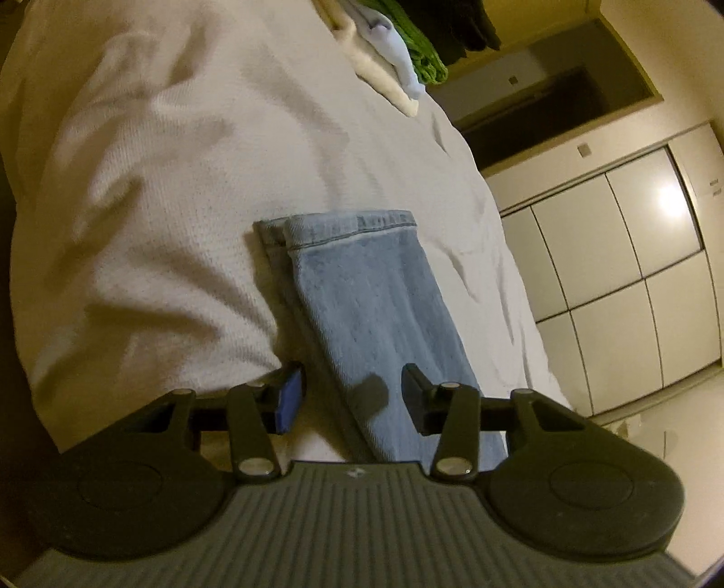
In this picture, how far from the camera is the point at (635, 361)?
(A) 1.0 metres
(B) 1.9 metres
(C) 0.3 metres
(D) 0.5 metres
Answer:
(B)
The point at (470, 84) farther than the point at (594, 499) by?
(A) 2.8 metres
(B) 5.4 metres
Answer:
(A)
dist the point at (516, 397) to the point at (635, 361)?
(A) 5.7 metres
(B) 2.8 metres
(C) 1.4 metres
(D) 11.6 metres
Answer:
(B)
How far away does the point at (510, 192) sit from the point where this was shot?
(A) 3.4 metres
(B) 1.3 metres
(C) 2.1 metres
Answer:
(C)
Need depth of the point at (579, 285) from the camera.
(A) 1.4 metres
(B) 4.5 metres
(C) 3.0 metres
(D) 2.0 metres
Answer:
(D)
